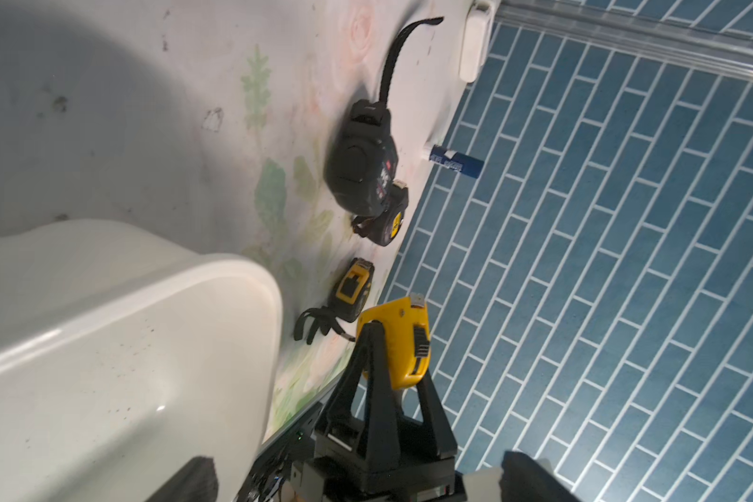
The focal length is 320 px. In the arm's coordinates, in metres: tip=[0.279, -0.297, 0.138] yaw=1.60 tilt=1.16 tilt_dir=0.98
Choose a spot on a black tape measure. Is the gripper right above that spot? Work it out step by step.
Black tape measure: pixel (363, 162)
Spot straight below the gripper: (80, 282)
Offset right in the picture ≈ 0.170 m
Offset up in the picture ≈ -0.060 m (measured in the arm's xy plane; from this camera angle, the point appears above the landing spot)
Picture right, in the arm's axes = (cos(yaw), sin(yaw)) = (cos(1.60), sin(1.60)) = (-0.029, 1.000)
Picture up, in the arm's axes = (-sin(yaw), cos(yaw)) = (-1.000, -0.029)
Move = offset right × picture right + offset up × picture up = 0.170 × (-0.029, 1.000) + (-0.060) × (-1.000, -0.029) = (0.055, 0.172) m
Goal = tip + move = (0.279, -0.297) + (0.055, 0.172) = (0.334, -0.125) m
Distance to move = √(0.055² + 0.172²) = 0.181 m
Lined up (within 0.02 m)? 0.181 ≥ 0.02, so no
